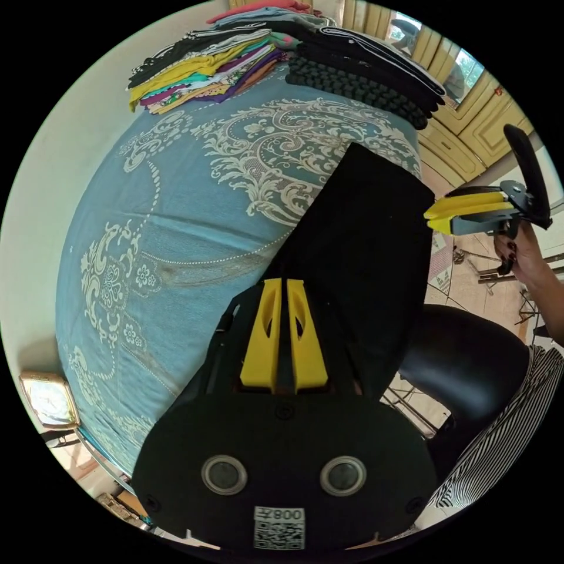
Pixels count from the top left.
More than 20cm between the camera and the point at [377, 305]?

yep

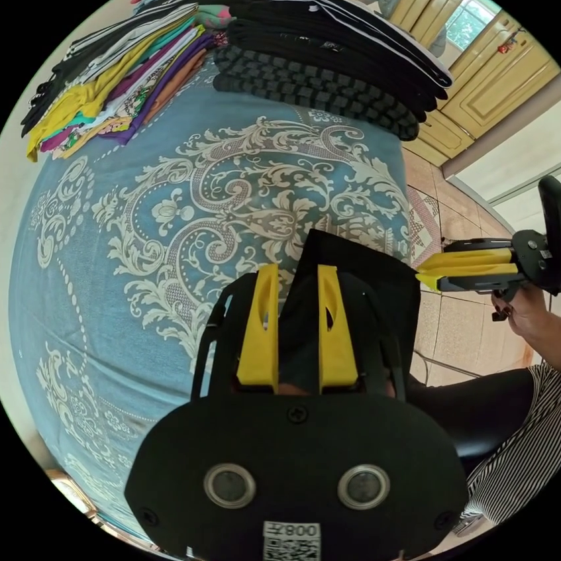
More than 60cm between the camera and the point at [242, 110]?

nope

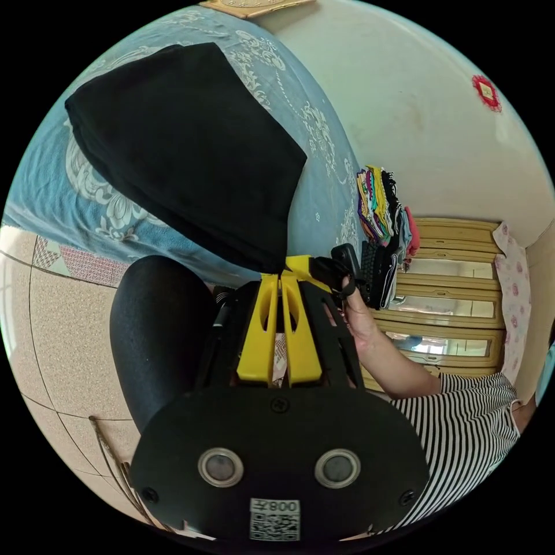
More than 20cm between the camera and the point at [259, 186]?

yep

